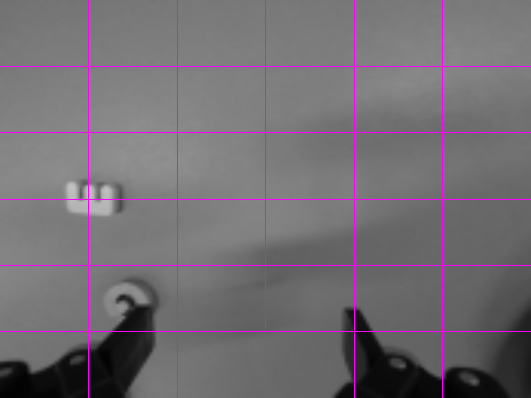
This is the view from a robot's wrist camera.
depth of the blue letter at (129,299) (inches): 8.8
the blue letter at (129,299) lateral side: left
